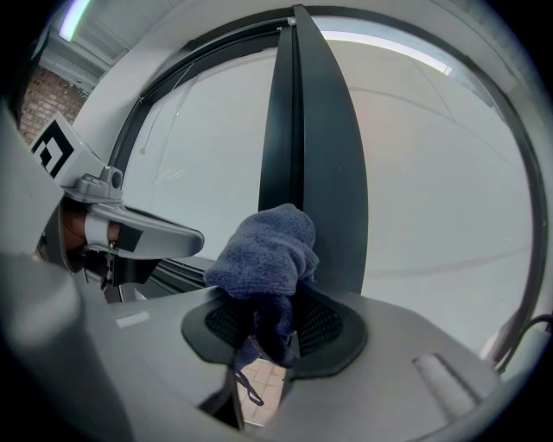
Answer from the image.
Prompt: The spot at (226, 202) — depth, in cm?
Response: Around 24.4 cm.

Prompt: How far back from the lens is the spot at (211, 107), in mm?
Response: Around 288 mm.

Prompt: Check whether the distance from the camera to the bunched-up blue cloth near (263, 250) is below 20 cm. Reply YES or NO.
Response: YES.

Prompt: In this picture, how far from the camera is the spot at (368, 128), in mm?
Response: Around 186 mm.

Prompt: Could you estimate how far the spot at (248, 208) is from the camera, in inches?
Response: Around 9.1 in.

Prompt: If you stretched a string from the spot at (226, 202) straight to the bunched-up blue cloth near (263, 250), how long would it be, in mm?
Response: Around 189 mm.

